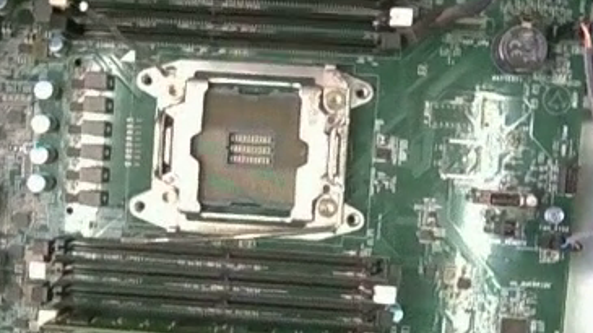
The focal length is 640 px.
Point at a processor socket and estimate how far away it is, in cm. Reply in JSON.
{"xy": [251, 135], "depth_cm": 28.1}
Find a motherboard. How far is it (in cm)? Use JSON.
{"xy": [210, 177], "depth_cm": 28.2}
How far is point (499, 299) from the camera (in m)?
0.28
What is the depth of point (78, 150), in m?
0.28
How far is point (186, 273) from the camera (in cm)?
28.2
